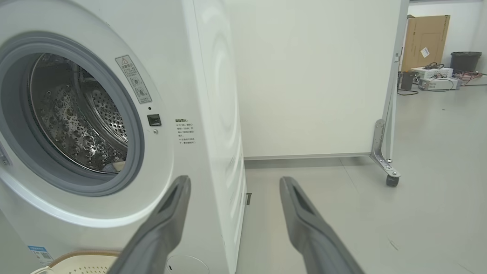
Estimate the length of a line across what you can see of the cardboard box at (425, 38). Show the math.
True size ≈ 47.4 cm
Opposite edges: (421, 67), (429, 15)
Size in the image = √((429 - 421)² + (67 - 15)²) = 53 px
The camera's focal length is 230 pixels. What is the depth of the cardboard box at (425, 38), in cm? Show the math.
Depth = focal length × true size / size in the image = 230 × 47.4 / 53 = 205.7 cm
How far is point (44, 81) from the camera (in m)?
0.526
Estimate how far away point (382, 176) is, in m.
0.967
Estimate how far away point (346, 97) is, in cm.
91.2
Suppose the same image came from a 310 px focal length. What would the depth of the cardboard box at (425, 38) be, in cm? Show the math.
Depth = focal length × true size / size in the image = 310 × 47.4 / 53 = 277.2 cm
